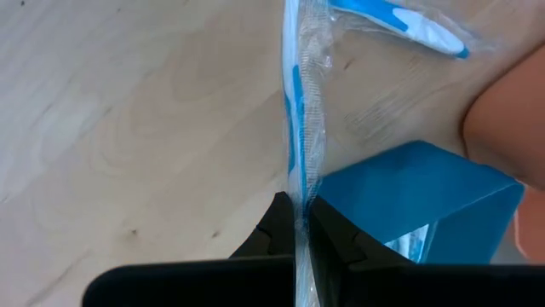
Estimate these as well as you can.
Pick the farther one: the spot at x=155, y=227 or the wrapped toothbrush at x=300, y=111. Tell me briefly.
It would be the spot at x=155, y=227.
How far away from the viewer does the spot at x=192, y=234 sit? Tell me briefly.
Roughly 19.2cm.
Q: distance between the spot at x=303, y=140 and the wrapped toothbrush at x=300, y=111? Tell me briefly.
My estimate is 1.0cm.
